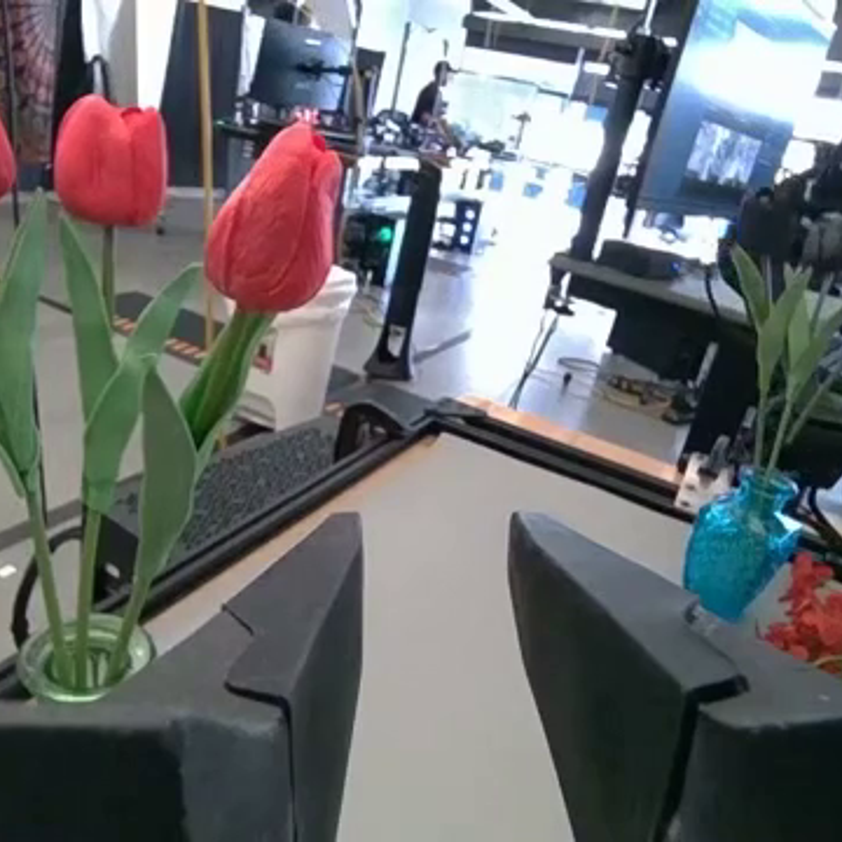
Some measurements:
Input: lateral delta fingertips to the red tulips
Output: 10 centimetres to the left.
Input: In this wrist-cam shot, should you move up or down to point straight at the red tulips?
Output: Up.
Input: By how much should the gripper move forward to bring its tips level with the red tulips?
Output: About 19 centimetres.
